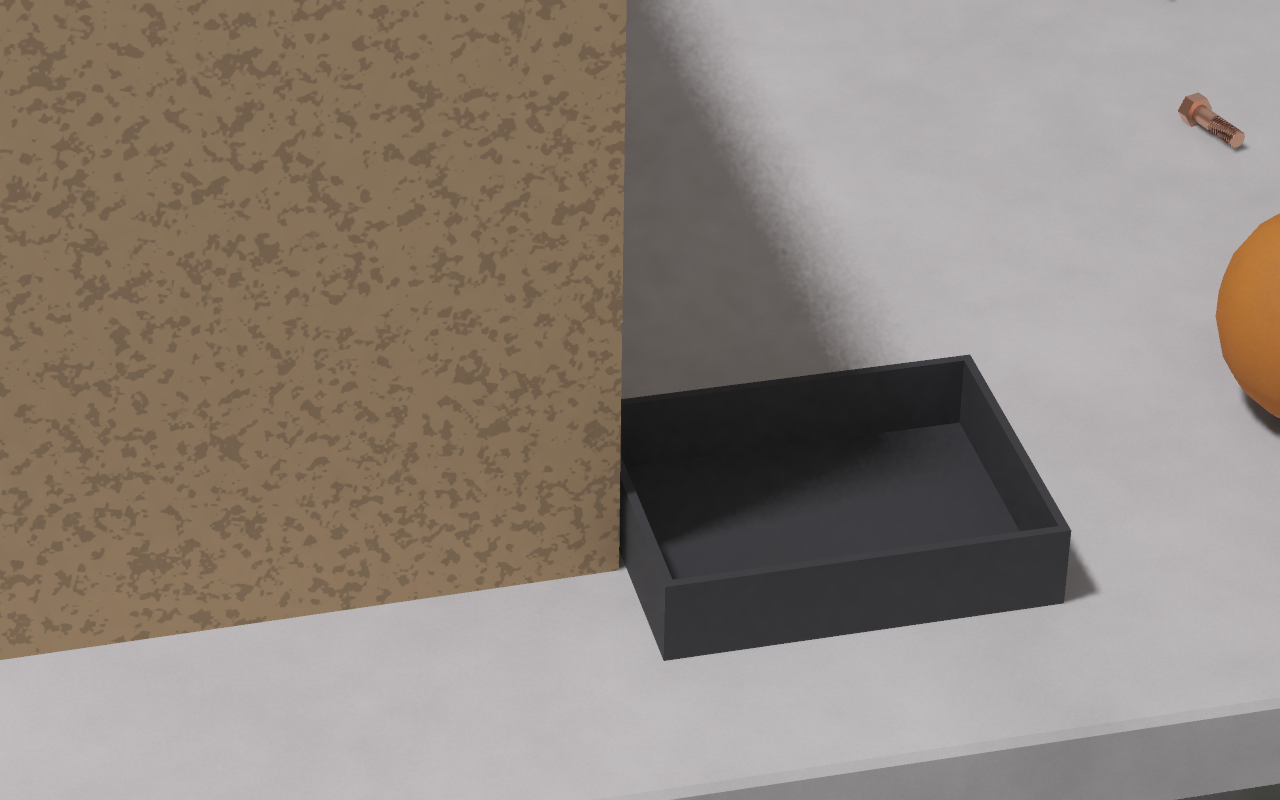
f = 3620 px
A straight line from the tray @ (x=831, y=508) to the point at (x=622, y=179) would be 5.4 in long.
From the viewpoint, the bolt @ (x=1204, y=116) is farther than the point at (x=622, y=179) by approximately 10.4 in.
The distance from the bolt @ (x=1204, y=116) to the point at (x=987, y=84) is 2.9 in.
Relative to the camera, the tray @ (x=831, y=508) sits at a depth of 39.4 in.
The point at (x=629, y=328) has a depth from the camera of 42.5 in.
